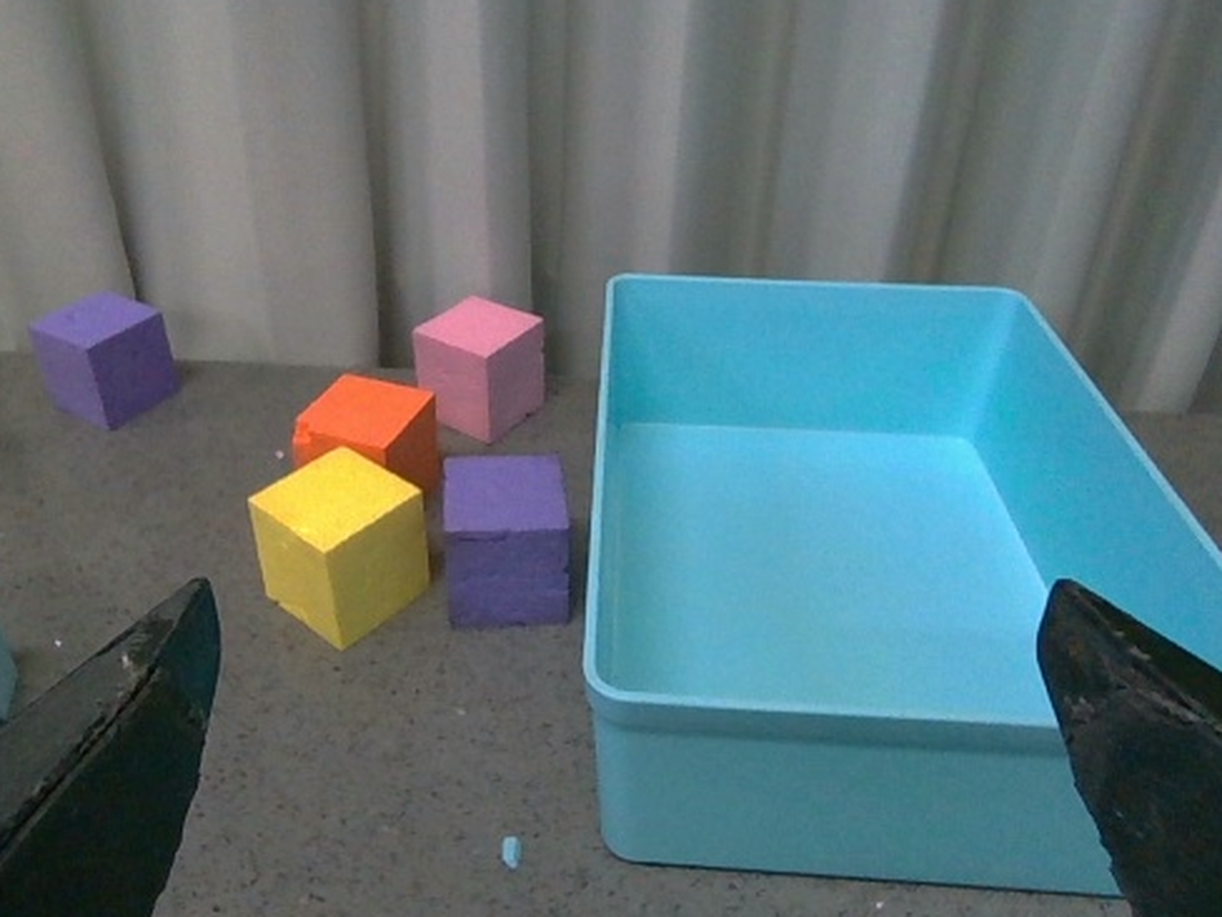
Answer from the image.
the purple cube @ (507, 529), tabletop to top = 0.065 m
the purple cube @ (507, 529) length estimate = 0.081 m
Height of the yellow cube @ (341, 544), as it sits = 0.067 m
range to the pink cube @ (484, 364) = 0.602 m
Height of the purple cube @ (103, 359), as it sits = 0.063 m
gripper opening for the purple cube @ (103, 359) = 0.084 m
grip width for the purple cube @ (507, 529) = 0.056 m
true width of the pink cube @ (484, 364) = 0.082 m
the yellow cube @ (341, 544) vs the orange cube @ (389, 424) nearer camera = The yellow cube
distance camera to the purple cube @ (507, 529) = 0.454 m
